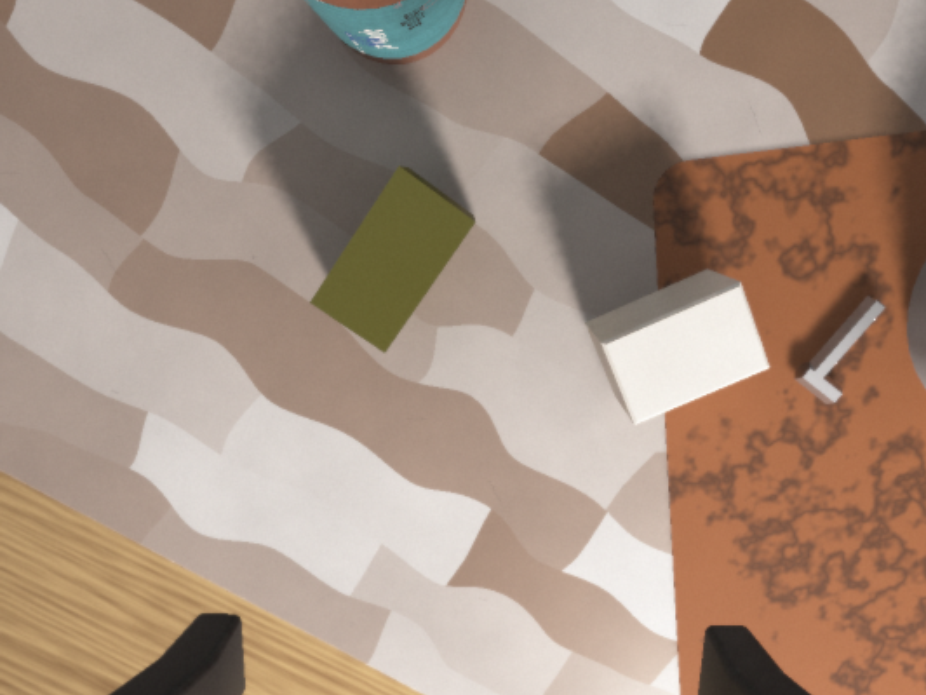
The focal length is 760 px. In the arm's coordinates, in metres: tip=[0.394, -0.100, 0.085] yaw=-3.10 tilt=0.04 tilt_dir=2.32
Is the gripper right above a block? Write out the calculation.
Block: pixel (394, 258)
Where the gripper would land: (469, 437)
Offset right in the picture ≈ -0.026 m
Offset up in the picture ≈ 0.076 m
Picture right, in the arm's axes = (cos(yaw), sin(yaw)) = (cos(-3.10), sin(-3.10)) = (-0.999, -0.042)
Picture up, in the arm's axes = (-sin(yaw), cos(yaw)) = (0.042, -0.999)
Move = offset right × picture right + offset up × picture up = -0.026 × (-0.999, -0.042) + 0.076 × (0.042, -0.999) = (0.029, -0.075) m
Target = tip + move = (0.394, -0.100) + (0.029, -0.075) = (0.423, -0.175) m
Length of the move = √(0.029² + (-0.075)²) = 0.080 m
Lined up (within 0.02 m)? 0.080 ≥ 0.02, so no
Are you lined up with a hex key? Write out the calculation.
Hex key: pixel (836, 350)
Where the gripper would land: (469, 437)
Offset right in the picture ≈ 0.142 m
Offset up in the picture ≈ 0.041 m
Picture right, in the arm's axes = (cos(yaw), sin(yaw)) = (cos(-3.10), sin(-3.10)) = (-0.999, -0.042)
Picture up, in the arm's axes = (-sin(yaw), cos(yaw)) = (0.042, -0.999)
Move = offset right × picture right + offset up × picture up = 0.142 × (-0.999, -0.042) + 0.041 × (0.042, -0.999) = (-0.140, -0.047) m
Target = tip + move = (0.394, -0.100) + (-0.140, -0.047) = (0.254, -0.147) m
Length of the move = √((-0.140)² + (-0.047)²) = 0.148 m
Lined up (within 0.02 m)? 0.148 ≥ 0.02, so no
